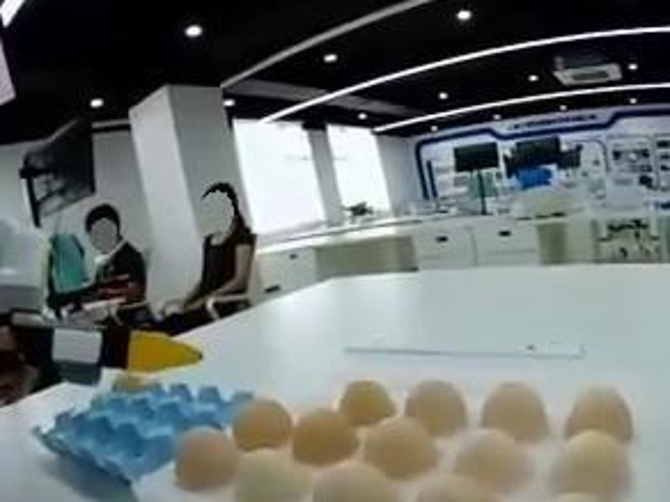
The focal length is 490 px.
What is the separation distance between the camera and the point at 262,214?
18.216ft

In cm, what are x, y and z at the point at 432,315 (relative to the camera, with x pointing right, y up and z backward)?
(15.3, -9.7, -74.5)

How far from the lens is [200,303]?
8.247 ft

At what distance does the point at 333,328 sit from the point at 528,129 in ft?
20.861

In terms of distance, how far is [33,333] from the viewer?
0.271m

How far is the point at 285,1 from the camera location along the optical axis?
3.715 m

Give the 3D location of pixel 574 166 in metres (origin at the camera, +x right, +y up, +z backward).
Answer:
(3.173, 1.270, -5.875)

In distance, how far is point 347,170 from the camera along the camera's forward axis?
5981 millimetres

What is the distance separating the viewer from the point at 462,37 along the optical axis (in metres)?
4.904

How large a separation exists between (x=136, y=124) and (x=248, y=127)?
1.390 meters

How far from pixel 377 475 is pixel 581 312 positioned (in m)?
0.522

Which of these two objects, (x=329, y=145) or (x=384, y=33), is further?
(x=329, y=145)

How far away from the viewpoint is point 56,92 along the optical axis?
3.920 m

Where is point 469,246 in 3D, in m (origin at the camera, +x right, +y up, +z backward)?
(0.804, 0.050, -2.851)

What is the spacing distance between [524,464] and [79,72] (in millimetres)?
4609

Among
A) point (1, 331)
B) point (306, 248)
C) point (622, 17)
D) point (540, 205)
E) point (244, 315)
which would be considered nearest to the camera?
point (1, 331)

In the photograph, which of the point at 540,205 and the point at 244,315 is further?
the point at 540,205

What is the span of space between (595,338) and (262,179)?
17.483 feet

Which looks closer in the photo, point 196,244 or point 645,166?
point 196,244

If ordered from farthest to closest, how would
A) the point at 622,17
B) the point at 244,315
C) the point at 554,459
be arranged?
the point at 622,17 > the point at 244,315 > the point at 554,459

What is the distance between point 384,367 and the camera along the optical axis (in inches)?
20.71

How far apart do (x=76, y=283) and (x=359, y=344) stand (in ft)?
5.245

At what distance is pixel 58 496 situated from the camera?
1.043 ft
